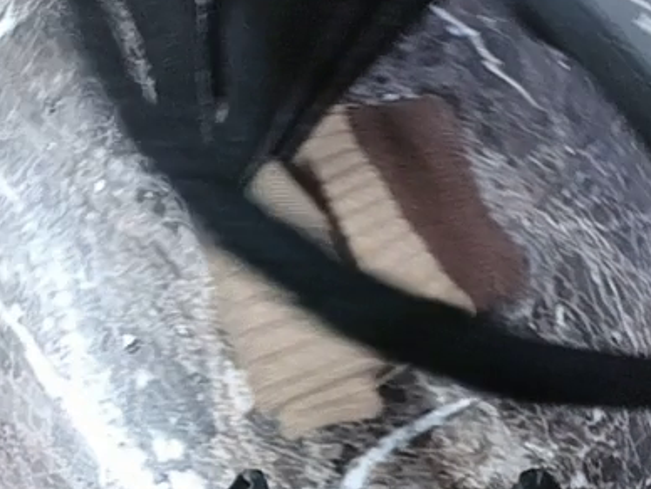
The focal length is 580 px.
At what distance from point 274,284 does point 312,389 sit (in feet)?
0.095

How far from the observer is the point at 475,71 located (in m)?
0.179

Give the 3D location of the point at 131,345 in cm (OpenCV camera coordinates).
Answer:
(-5.5, 2.7, 15.4)

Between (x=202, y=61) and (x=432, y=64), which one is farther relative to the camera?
(x=432, y=64)

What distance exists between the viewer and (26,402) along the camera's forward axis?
149 mm

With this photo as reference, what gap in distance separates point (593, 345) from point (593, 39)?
0.392 ft

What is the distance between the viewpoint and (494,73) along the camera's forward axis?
7.05 inches

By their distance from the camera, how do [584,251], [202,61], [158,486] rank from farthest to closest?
[584,251] → [158,486] → [202,61]

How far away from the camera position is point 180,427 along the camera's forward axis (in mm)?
149

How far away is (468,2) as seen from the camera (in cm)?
18.6

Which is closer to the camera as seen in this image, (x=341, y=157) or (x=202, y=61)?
(x=202, y=61)

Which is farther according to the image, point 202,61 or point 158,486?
point 158,486

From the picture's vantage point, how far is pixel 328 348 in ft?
0.485

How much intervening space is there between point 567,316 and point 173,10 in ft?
0.440

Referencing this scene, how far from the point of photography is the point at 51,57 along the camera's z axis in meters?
0.176

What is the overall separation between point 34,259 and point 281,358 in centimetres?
8.1

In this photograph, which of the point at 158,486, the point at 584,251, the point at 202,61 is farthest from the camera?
the point at 584,251

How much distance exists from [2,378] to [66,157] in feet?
0.228

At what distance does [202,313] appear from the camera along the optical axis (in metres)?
0.157

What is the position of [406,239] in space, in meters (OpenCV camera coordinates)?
(0.023, -0.001, 0.161)

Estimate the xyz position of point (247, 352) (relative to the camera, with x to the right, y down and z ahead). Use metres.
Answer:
(-0.021, 0.028, 0.150)

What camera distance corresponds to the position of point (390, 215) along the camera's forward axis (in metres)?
0.163
